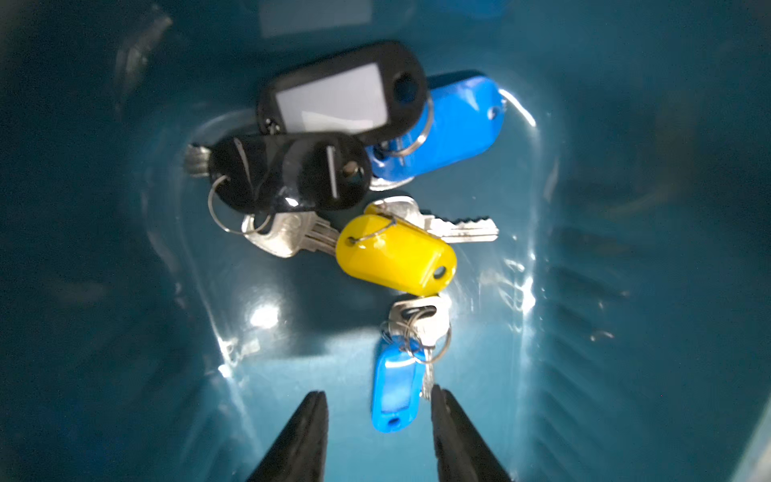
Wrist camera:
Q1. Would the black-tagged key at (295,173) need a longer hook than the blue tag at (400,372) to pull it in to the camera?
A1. No.

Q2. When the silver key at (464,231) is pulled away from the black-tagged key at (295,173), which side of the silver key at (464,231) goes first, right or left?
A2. Right.

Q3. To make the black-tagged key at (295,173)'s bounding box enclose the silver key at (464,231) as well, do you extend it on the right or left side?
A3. Right.

